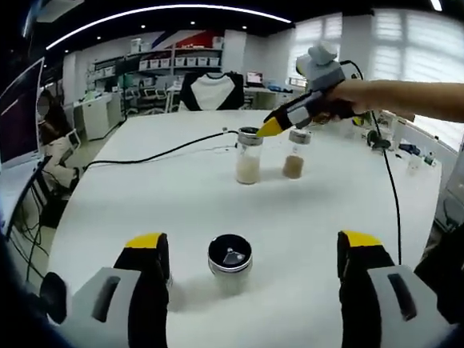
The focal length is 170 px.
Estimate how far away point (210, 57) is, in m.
4.069
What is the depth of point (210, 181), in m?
0.388
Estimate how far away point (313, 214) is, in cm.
32.2
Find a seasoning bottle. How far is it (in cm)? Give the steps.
Position in the image: (250, 142)
Opposite edges: (237, 154), (259, 156)
Span in pixels = sqrt((259 - 237)^2 + (156 - 154)^2) = 22 px
Real span: about 4.7 cm
Distance = focal length * real span / span in pixels = 170 * 4.7 / 22 = 36.3 cm
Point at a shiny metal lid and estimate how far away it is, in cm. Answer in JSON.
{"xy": [298, 136], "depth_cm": 38.9}
